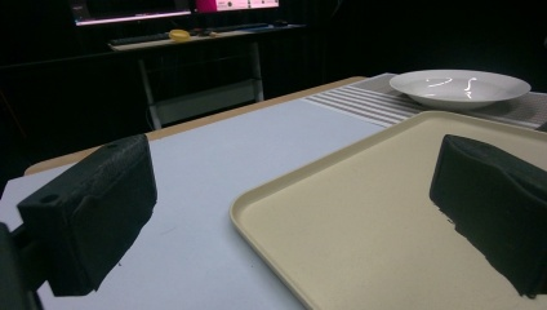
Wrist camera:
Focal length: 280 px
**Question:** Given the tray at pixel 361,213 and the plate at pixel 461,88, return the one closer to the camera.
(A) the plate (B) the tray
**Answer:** B

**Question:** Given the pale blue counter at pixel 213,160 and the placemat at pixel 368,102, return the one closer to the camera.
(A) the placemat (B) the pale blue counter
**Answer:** B

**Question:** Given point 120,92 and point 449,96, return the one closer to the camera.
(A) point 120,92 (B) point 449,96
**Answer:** B

